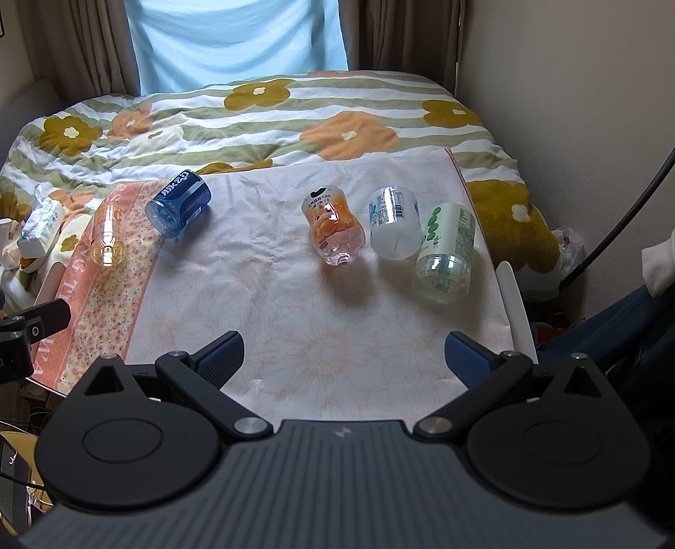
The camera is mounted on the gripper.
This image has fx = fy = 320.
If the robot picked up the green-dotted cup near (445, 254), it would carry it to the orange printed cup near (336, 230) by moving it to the left in the frame.
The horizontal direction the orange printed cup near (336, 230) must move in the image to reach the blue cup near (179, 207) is left.
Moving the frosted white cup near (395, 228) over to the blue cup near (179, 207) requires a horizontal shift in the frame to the left.
